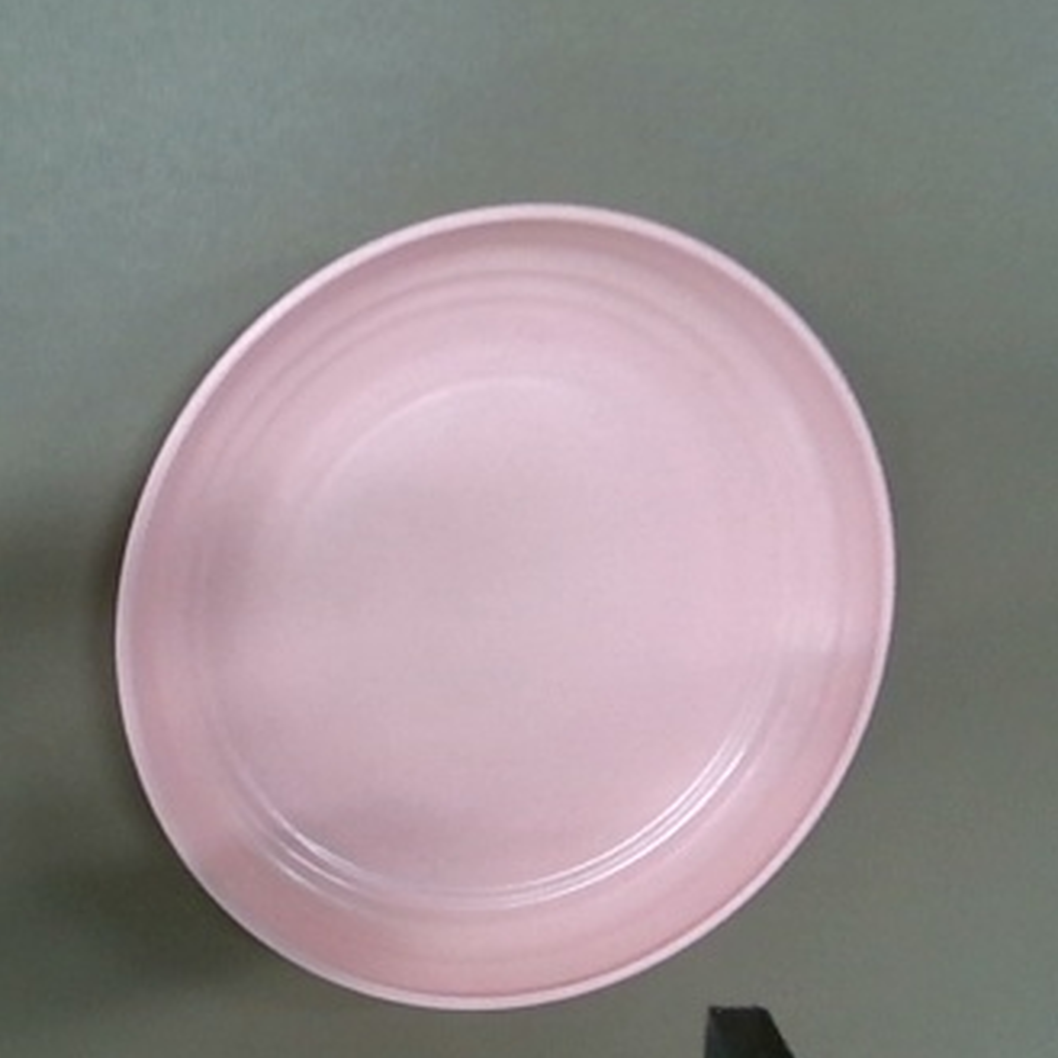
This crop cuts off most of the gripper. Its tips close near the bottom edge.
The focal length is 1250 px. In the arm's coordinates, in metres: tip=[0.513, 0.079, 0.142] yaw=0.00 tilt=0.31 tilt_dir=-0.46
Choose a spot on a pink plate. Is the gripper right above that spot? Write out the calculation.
Pink plate: pixel (506, 602)
Going straight down, the gripper lands at: (213, 702)
Offset right in the image: about 0.076 m
Offset up in the image: about 0.017 m
Image right, in the arm's axes = (cos(yaw), sin(yaw)) = (cos(0.00), sin(0.00)) = (1.000, 0.000)
Image up, in the arm's axes = (-sin(yaw), cos(yaw)) = (0.000, 1.000)
Move = offset right * image right + offset up * image up = 0.076 * (1.000, 0.000) + 0.017 * (0.000, 1.000) = (0.076, 0.017) m
Goal = tip + move = (0.513, 0.079) + (0.076, 0.017) = (0.589, 0.096) m
Distance to move = sqrt(0.076^2 + 0.017^2) = 0.078 m
Lined up (within 0.02 m)? 0.078 >= 0.02, so no
